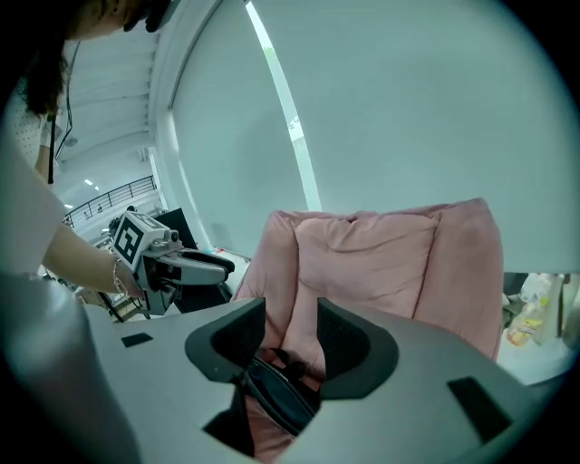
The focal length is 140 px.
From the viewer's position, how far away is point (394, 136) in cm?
27.1

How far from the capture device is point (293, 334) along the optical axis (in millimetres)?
386

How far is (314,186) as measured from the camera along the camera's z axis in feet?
1.627

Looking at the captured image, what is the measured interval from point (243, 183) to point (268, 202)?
0.214 metres

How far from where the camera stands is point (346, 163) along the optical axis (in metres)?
0.390

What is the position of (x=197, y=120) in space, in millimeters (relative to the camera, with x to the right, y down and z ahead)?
(-750, -881, 799)

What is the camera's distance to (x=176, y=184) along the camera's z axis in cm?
139.3

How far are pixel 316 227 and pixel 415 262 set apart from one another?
0.846ft

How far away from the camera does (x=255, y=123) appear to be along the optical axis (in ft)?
1.711

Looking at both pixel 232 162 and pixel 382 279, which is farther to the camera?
pixel 232 162

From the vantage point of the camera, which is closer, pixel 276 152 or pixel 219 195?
pixel 276 152

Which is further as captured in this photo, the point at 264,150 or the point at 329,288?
the point at 264,150

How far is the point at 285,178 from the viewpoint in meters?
0.555

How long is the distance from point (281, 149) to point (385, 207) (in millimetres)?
436

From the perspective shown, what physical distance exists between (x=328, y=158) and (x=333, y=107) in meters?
0.167

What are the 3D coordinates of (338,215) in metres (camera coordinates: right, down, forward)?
(0.142, -0.044, 0.390)

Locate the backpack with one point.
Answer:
(276, 390)

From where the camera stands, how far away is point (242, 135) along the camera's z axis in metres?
0.594
